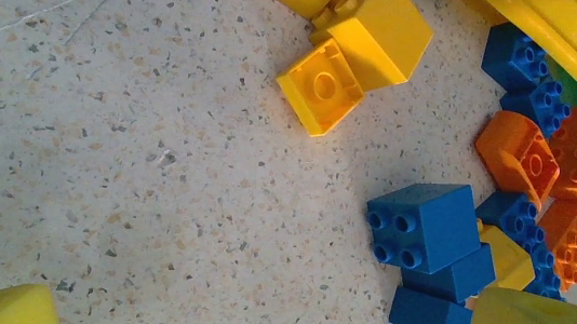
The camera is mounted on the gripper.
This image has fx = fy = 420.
**Question:** Would a gripper entering from the right border of the photo reach the blue studded plastic brick at pixel (424, 221) sooner than one entering from the left border?
**Answer:** Yes

**Question:** When a scanner sweeps this picture from top to bottom, does it reach the small yellow lego at pixel (383, 36) later than the blue studded plastic brick at pixel (424, 221)?
**Answer:** No

**Question:** To move the blue lego at pixel (435, 322) farther from the middle of the picture, which way would it have to go, right or left?
**Answer:** Right

**Question:** Holding the gripper still, which way must the blue lego at pixel (435, 322) be shifted, left or right as the camera sees it, to end up at the gripper?
**Answer:** Left

